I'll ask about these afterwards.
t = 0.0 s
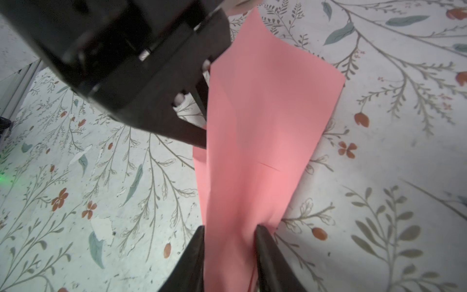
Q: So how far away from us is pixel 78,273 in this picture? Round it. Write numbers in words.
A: Twelve centimetres.
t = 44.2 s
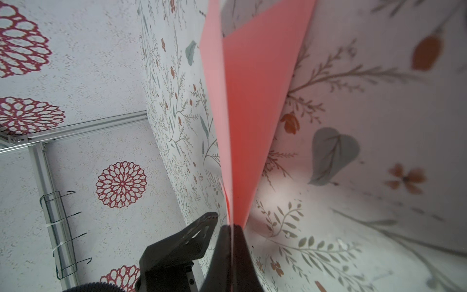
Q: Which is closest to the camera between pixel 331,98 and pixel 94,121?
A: Pixel 331,98.
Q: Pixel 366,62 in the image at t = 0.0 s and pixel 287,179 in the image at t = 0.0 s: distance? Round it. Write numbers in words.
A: Twelve centimetres.
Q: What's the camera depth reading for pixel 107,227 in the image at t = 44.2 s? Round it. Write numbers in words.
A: Fifty-nine centimetres.
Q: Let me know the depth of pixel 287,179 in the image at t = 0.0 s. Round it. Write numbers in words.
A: Eleven centimetres.
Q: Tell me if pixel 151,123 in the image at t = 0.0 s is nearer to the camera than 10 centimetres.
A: Yes.
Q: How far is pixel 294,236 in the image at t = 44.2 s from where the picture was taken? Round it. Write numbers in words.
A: Twelve centimetres.
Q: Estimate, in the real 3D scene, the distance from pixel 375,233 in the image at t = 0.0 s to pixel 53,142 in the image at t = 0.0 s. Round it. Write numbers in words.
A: Thirty-three centimetres.
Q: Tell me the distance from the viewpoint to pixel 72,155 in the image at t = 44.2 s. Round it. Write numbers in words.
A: Sixty-one centimetres.
